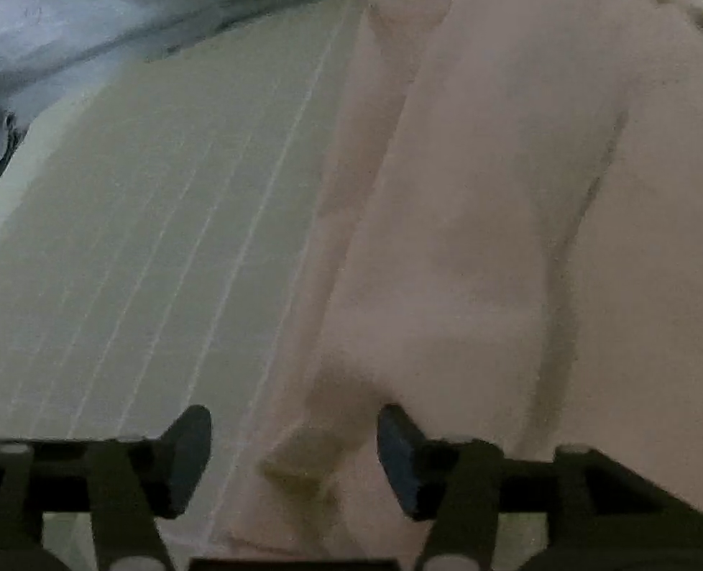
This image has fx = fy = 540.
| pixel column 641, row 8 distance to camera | 27.5 centimetres. |
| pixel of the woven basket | No woven basket visible. |
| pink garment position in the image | column 538, row 231 |
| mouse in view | False. |
